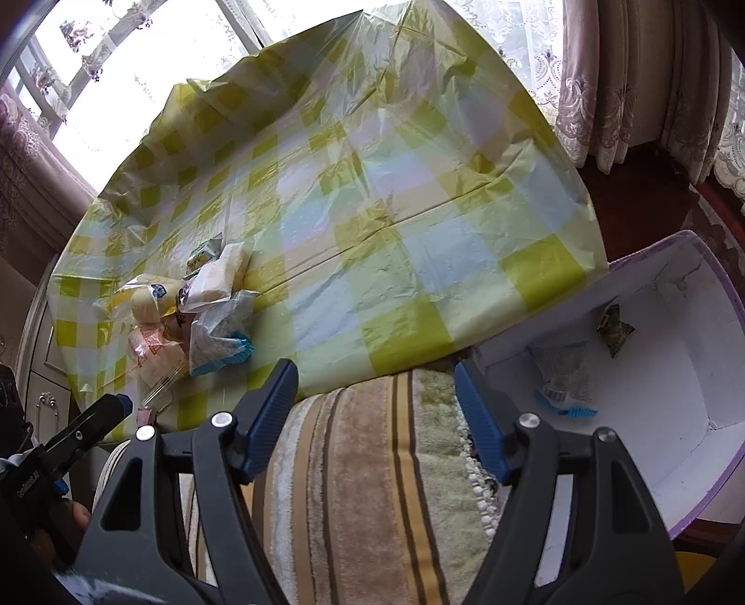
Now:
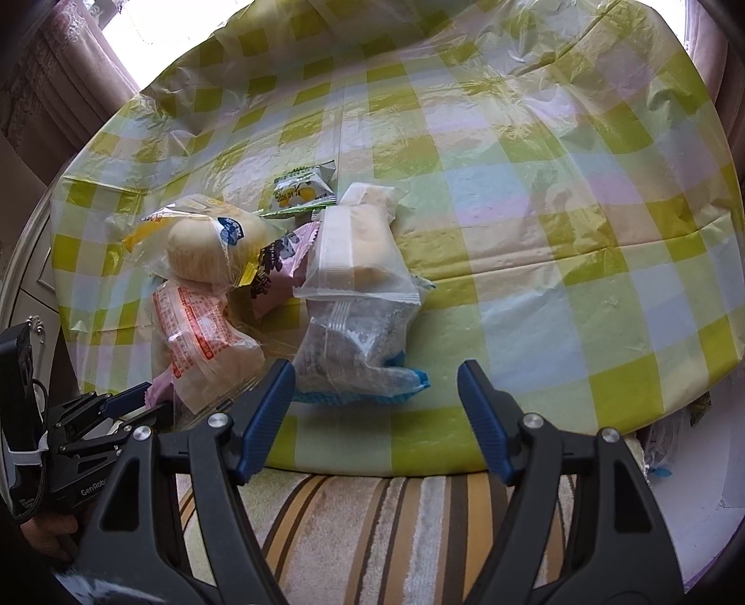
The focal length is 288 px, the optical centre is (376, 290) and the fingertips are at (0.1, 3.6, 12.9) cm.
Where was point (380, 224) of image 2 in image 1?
[223, 266]
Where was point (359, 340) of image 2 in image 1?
[208, 326]
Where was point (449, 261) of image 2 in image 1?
[275, 277]
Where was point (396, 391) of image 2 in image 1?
[233, 351]
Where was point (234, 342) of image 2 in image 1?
[165, 343]
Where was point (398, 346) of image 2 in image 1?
[233, 328]
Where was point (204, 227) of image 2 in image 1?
[145, 291]
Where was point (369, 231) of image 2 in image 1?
[215, 272]
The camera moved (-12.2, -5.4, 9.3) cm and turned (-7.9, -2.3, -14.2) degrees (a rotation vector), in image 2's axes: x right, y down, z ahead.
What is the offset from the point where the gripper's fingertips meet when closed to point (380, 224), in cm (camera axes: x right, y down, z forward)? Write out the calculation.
In image 1: (223, 266)
Lens distortion: too large to triangulate
Depth by eye ≈ 14.9 cm
Right of the camera = (x - centre x) × depth / focal length = (380 - 376) × 14.9 / 288 = 0.2 cm
Down from the camera = (y - centre y) × depth / focal length = (224 - 290) × 14.9 / 288 = -3.4 cm
From the fingertips = (right, down, depth) - fingertips = (0.2, -3.4, 14.9) - (0.1, 3.6, 12.9) = (0.1, -7.0, 2.0) cm
If I closed now, would that point be between the fingertips? no
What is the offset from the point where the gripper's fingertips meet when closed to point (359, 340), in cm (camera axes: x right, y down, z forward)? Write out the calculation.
In image 1: (208, 326)
Lens distortion: too large to triangulate
Depth by eye ≈ 11.9 cm
Right of the camera = (x - centre x) × depth / focal length = (359 - 376) × 11.9 / 288 = -0.7 cm
Down from the camera = (y - centre y) × depth / focal length = (340 - 290) × 11.9 / 288 = 2.1 cm
From the fingertips = (right, down, depth) - fingertips = (-0.7, 2.1, 11.9) - (0.1, 3.6, 12.9) = (-0.8, -1.5, -1.0) cm
If I closed now, would that point be between the fingertips? maybe
